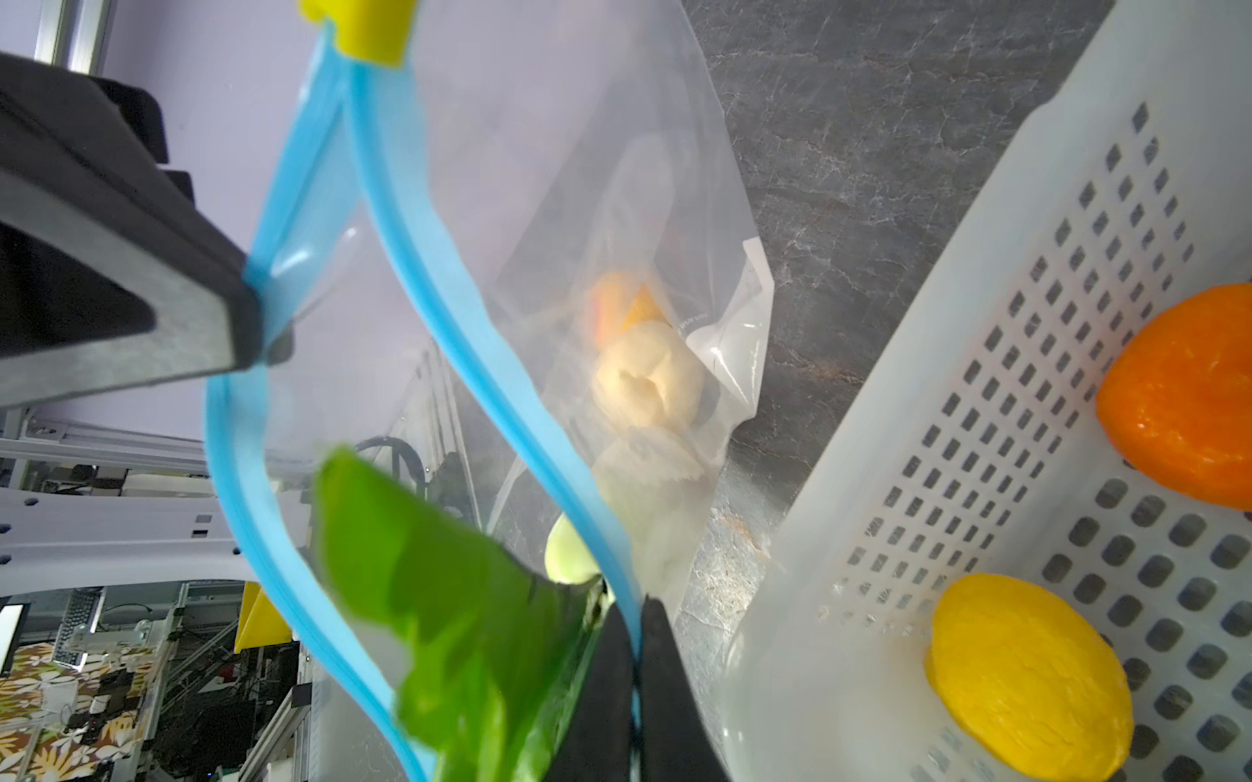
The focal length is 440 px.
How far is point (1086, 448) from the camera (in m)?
0.173
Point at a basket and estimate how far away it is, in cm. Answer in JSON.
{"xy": [971, 474], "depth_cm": 14.9}
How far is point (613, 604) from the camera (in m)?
0.087
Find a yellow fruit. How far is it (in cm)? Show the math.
Position in the image: (1024, 672)
Endpoints: (979, 741), (1084, 620)
Size in the image = sqrt((1084 - 979)**2 + (741 - 620)**2) = 160 px
Physical size ~ 4.8 cm
Depth = focal length * physical size / size in the image = 440 * 4.8 / 160 = 13.2 cm
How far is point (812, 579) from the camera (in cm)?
13.6
